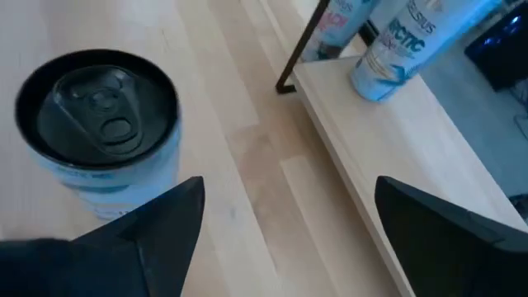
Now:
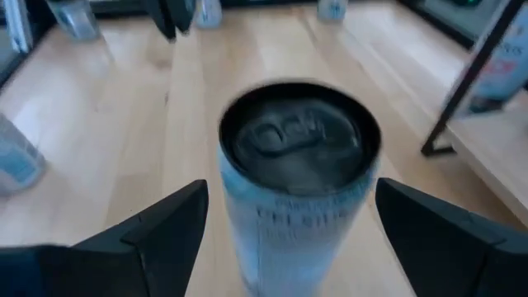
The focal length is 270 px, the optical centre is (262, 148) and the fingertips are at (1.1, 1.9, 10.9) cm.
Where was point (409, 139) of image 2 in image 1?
[269, 75]
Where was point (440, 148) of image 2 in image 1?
[287, 84]
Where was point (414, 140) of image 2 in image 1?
[272, 77]
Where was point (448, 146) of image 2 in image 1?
[293, 85]
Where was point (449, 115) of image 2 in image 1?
[296, 60]
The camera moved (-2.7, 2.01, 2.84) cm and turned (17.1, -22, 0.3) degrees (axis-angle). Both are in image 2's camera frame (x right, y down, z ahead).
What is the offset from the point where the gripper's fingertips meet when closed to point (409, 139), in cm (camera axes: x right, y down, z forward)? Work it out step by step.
Match in image 1: (269, 75)
Lens distortion: small, but the point shifts too little to triangulate reliably
Estimated depth ≈ 30.6 cm
Right of the camera = (x − centre x) × depth / focal length = (409 − 262) × 30.6 / 270 = 16.7 cm
Down from the camera = (y − centre y) × depth / focal length = (139 − 148) × 30.6 / 270 = -1.0 cm
Offset = (right, down, depth) − fingertips = (16.7, -1.0, 30.6) − (1.1, 1.9, 10.9) = (15.6, -2.9, 19.7) cm
Would the fingertips close on that exact spot? no
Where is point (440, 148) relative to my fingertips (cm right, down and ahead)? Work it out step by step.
Match in image 1: (287, 84)
Lens distortion: small
With the camera's turn undone = (287, 84) rotated by (-17.1, 22, -0.3) degrees = (400, 164)
Parallax in x = 400 − 440 = -40 px
Pixels from centre = 400 − 262 = 138 px
Depth = (focal length × move right − pixels from centre × move ahead) / parallax = (270 × (-2.7) − 138 × 2.84) / (-40) = (-729 − 391.92) / (-40) = -1120.92 / (-40) = 28.0 cm
Right of the camera ≈ 18.6 cm
Down from the camera ≈ -0.1 cm
Offset = (right, down, depth) − fingertips = (18.6, -0.1, 28.0) − (1.1, 1.9, 10.9) = (17.5, -2.0, 17.1) cm
Would the fingertips close on that exact spot? no
